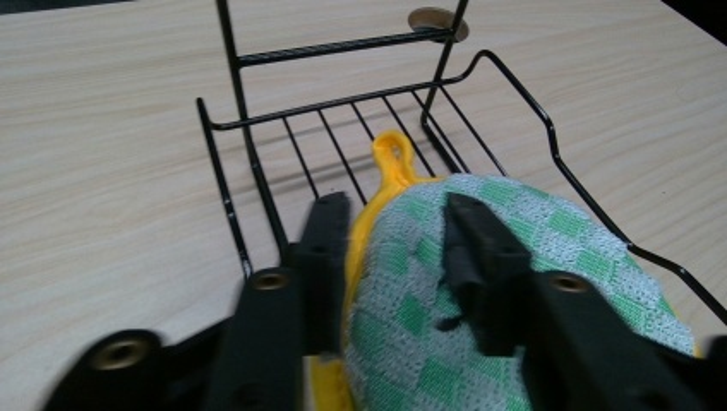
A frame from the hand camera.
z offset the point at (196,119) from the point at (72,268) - 5.3 cm
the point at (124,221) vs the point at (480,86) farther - The point at (480,86)
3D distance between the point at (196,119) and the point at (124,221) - 7.2 cm
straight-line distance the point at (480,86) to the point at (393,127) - 8.1 cm
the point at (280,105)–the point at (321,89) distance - 3.0 cm
